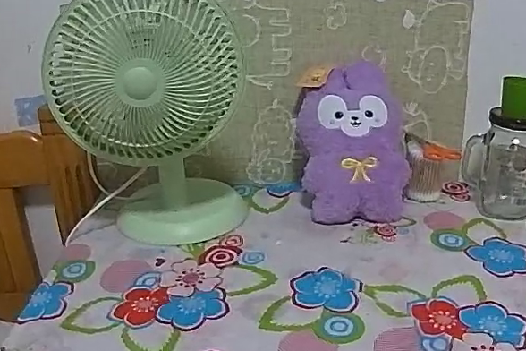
Suppose the wrist-camera picture is spun 180 degrees. Of the purple plush toy or the green lid, which ends up closer to the image's top? Answer: the purple plush toy
For a viewer looking at a mirror reflection of this photo, which item sits on the left-hand side, the purple plush toy or the green lid? Answer: the green lid
Working left-to-right across the frame, which of the green desk fan and the green lid gets handled last, the green desk fan or the green lid? Answer: the green lid
If the aim is to nudge the purple plush toy so it ends up nearer the green desk fan, should the gripper contact the purple plush toy on its left or right side from the camera's perspective? Answer: right
Reading the photo row by row from the top, which of the purple plush toy or the green lid would you reach first? Answer: the green lid
